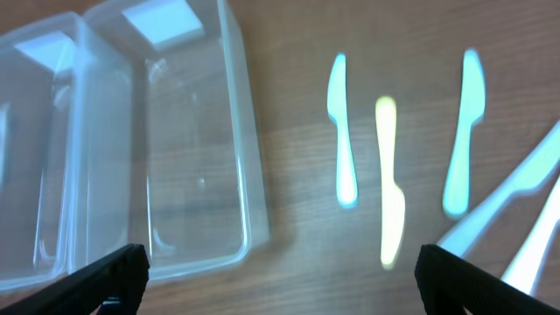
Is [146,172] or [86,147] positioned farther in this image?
[146,172]

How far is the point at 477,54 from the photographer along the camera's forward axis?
0.991ft

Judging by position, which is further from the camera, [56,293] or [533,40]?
[533,40]

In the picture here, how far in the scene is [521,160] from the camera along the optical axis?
269mm

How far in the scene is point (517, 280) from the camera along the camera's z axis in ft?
0.814

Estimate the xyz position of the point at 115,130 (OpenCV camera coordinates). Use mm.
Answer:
(-211, -33, 369)

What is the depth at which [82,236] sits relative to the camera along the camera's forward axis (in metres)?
0.285

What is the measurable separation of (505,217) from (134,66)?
1.676 ft

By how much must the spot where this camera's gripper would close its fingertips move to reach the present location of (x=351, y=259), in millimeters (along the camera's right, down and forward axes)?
(76, 71, 196)

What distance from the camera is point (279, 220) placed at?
0.321 metres

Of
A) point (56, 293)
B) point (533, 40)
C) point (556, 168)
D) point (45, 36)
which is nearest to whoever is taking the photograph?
point (56, 293)

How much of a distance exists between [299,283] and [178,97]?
290mm

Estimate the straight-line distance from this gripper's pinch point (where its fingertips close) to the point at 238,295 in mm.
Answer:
254

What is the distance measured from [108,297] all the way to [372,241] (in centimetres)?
26.0

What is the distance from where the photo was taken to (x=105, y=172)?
337 mm

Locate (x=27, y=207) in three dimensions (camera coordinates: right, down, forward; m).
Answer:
(-0.386, 0.079, 0.434)

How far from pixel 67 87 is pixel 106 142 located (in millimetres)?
217

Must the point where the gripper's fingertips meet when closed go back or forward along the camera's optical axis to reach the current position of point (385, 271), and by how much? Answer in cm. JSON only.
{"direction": "forward", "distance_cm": 18.5}

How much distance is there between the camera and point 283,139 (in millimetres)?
343

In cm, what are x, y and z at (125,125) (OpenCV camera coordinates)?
(-21.5, -4.4, 40.0)

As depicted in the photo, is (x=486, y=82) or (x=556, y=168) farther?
(x=486, y=82)

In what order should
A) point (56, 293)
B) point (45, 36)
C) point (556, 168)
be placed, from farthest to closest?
point (45, 36), point (556, 168), point (56, 293)

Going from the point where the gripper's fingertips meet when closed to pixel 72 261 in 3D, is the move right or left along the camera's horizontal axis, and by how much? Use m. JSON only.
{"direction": "left", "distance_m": 0.196}

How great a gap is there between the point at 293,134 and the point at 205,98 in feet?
0.451

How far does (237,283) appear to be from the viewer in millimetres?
318

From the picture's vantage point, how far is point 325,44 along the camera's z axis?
14.02 inches

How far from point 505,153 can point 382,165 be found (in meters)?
0.114
